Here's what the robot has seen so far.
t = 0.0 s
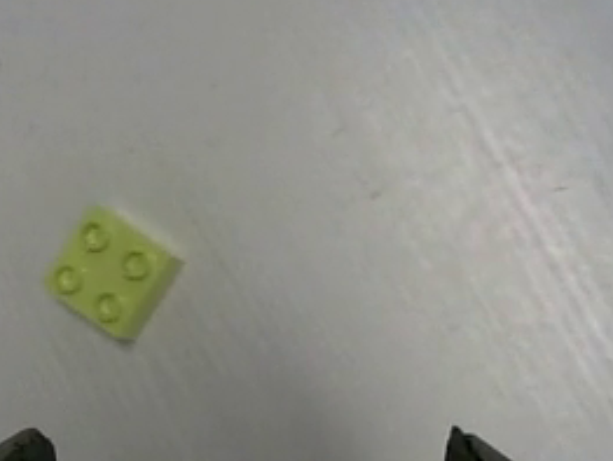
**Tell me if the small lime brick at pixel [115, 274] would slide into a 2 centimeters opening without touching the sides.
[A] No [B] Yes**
[A]

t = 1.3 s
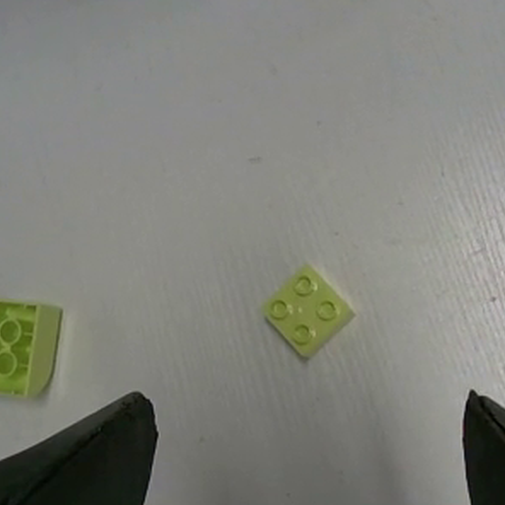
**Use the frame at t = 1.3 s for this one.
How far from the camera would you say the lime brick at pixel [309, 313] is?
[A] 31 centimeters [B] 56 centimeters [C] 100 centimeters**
[A]

